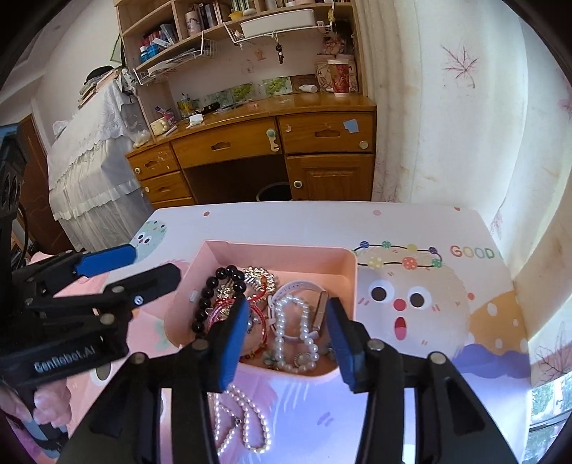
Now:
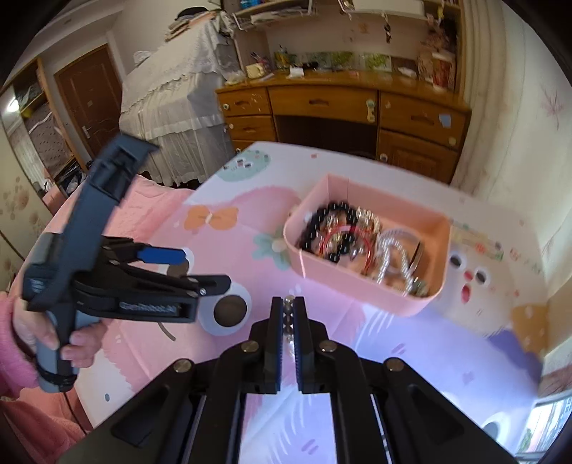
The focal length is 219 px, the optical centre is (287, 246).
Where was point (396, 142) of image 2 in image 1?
[306, 164]
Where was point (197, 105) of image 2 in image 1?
[111, 174]
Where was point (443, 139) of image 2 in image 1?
[354, 145]
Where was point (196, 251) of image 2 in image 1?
hidden
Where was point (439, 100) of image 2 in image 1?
[341, 107]
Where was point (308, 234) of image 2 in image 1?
[200, 313]
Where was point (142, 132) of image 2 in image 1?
[69, 209]
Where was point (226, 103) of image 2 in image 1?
[137, 167]
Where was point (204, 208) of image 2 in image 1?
hidden
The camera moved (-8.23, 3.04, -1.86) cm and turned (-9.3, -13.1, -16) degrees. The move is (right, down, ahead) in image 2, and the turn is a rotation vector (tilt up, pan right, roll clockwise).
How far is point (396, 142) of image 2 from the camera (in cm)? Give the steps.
In image 1: (306, 164)
Lens distortion: too large to triangulate
Depth: about 69.6 cm
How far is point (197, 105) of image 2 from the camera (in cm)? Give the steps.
In image 1: (111, 174)
Lens distortion: too large to triangulate
Depth: about 96.5 cm
